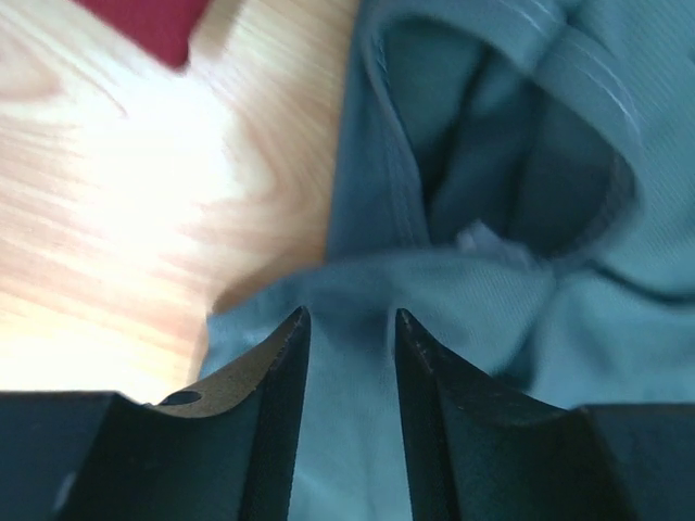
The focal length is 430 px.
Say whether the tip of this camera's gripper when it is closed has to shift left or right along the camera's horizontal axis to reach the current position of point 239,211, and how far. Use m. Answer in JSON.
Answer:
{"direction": "left", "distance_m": 0.038}

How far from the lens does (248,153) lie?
13.4 centimetres

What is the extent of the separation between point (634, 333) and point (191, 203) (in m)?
0.169

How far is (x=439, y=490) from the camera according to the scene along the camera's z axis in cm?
7.5

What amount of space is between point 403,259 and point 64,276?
11.6cm

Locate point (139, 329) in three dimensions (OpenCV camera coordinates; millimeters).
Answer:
(-80, 25, 157)

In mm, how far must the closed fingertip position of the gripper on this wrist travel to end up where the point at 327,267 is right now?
21

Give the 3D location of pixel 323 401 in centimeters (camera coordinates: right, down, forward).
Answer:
(-1.3, 5.6, 17.2)

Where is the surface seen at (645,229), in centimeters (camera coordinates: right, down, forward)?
(9.7, -1.1, 14.0)

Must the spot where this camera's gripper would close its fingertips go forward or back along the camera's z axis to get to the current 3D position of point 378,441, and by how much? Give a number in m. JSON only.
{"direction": "forward", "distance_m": 0.033}

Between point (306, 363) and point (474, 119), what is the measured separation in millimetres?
94

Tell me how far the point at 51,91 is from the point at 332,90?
0.080 m

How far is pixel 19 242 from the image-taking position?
0.137 m

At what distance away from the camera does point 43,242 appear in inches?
5.43

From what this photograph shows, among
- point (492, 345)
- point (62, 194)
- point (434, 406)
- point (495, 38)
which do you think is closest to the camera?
point (434, 406)

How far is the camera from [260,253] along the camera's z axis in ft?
0.494

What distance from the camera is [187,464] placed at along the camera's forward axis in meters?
0.050

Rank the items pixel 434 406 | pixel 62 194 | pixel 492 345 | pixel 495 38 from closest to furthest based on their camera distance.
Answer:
pixel 434 406 → pixel 495 38 → pixel 62 194 → pixel 492 345

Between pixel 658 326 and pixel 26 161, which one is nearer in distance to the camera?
pixel 26 161

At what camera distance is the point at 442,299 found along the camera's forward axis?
0.150m

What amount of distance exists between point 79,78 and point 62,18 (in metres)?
0.015

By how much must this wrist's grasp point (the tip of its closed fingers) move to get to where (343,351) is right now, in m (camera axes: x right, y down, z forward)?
(-0.003, 0.013, 0.013)

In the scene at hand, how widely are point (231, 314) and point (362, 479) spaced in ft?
0.327

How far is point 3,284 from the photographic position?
142 millimetres

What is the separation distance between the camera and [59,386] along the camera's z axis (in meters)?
0.164

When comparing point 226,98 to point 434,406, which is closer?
point 434,406

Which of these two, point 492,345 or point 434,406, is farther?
point 492,345
